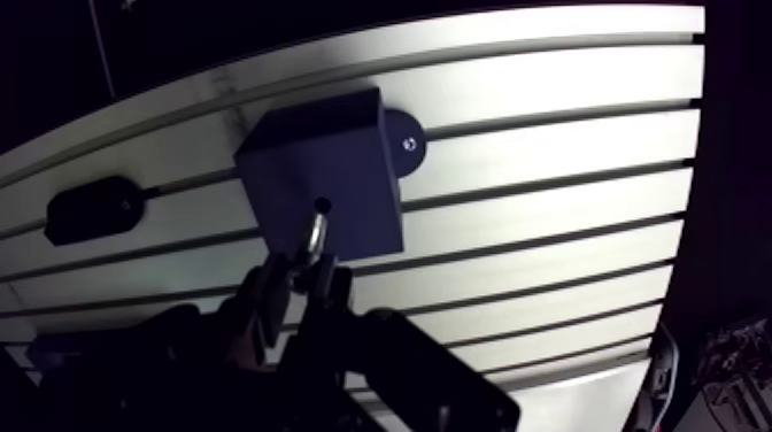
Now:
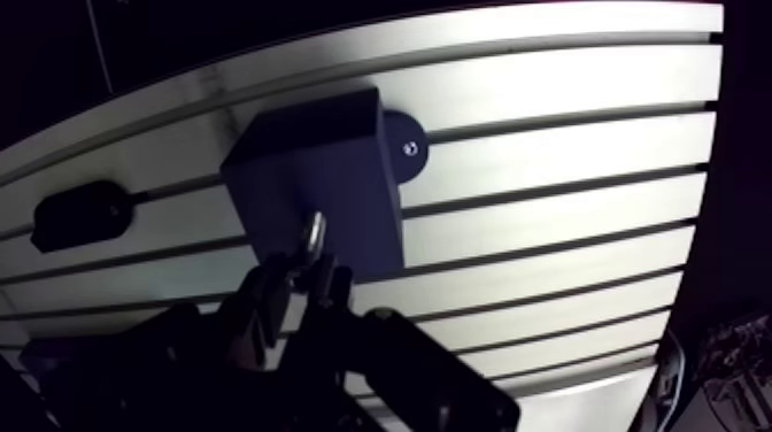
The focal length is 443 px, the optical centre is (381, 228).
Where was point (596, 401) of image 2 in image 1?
[592, 395]
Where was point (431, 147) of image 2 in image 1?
[428, 144]
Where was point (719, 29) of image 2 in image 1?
[701, 29]
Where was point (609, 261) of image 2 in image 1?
[600, 254]
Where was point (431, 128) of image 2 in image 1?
[428, 125]
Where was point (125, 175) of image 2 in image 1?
[137, 171]
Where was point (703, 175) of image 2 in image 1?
[690, 170]
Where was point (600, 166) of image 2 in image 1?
[589, 161]
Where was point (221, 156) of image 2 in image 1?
[230, 152]
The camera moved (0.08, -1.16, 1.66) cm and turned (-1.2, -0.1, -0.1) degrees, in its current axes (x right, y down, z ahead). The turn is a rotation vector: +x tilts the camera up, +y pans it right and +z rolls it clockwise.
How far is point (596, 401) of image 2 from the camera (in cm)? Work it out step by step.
In image 1: (592, 395)
Lens distortion: too large to triangulate
Depth by eye ≈ 41.7 cm
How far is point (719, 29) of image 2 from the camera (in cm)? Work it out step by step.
In image 1: (701, 29)
Lens distortion: too large to triangulate
Depth by eye ≈ 20.8 cm
